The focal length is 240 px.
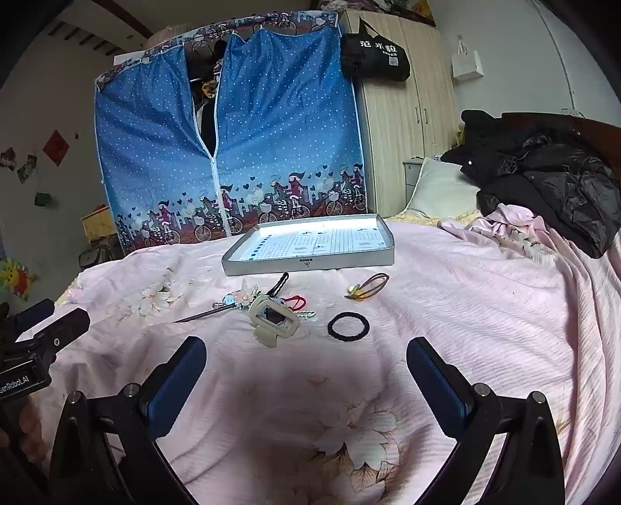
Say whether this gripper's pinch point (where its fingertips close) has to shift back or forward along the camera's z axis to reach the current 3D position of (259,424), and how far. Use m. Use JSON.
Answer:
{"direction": "forward", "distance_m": 0.050}

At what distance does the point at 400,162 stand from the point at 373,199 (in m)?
0.289

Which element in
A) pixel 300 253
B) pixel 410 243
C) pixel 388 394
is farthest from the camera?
pixel 300 253

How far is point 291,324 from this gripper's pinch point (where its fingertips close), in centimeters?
18.4

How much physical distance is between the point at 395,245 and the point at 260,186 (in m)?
0.867

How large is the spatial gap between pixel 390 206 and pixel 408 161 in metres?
0.303

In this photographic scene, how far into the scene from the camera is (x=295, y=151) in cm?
108.6

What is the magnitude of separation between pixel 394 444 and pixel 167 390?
6.84 inches

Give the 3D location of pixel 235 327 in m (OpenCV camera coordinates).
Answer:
(-0.103, 0.081, 0.324)

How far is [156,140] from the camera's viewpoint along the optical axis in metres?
0.970

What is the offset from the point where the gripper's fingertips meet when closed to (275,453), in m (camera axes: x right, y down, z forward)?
(-0.026, 0.110, 0.020)

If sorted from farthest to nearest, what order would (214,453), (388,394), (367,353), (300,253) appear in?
(300,253)
(367,353)
(388,394)
(214,453)

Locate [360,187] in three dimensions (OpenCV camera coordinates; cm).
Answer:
(30.4, -47.0, 127.0)

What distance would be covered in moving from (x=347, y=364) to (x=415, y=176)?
4.077 feet

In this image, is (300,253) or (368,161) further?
(368,161)

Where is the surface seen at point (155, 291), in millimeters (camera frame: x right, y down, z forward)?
(-317, 44, 428)

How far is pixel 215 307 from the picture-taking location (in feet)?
1.277

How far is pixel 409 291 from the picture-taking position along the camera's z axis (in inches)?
12.88

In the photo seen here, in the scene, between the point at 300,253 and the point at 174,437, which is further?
the point at 300,253

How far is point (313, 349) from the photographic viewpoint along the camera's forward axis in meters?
0.272

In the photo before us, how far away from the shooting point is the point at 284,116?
39.89 inches

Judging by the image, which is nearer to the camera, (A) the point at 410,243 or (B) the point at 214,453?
(B) the point at 214,453

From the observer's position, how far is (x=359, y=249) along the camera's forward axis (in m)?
0.504

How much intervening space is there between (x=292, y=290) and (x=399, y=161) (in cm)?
120.6

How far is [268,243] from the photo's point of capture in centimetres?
60.6

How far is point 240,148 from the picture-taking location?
1055 mm

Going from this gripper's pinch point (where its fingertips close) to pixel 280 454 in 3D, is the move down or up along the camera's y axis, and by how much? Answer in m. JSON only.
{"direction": "down", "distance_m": 0.110}
